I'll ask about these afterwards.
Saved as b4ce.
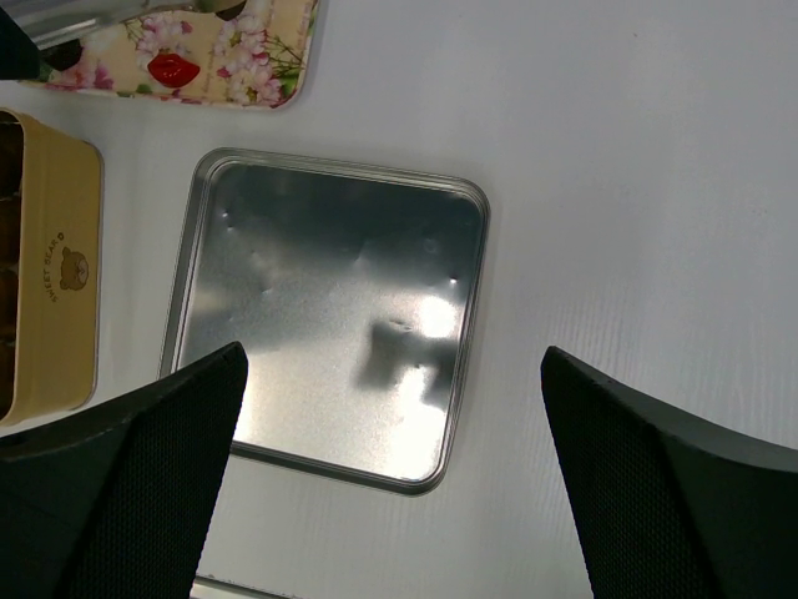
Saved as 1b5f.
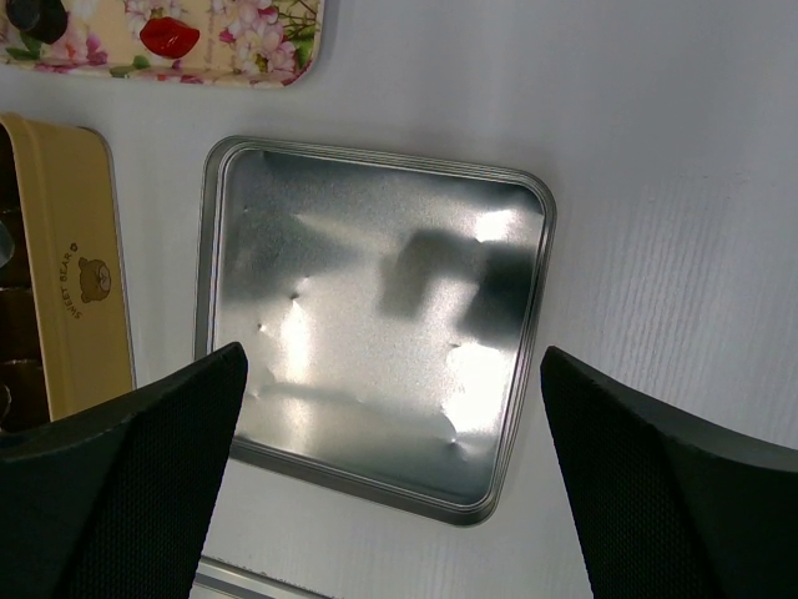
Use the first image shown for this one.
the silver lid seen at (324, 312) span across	19.2cm.
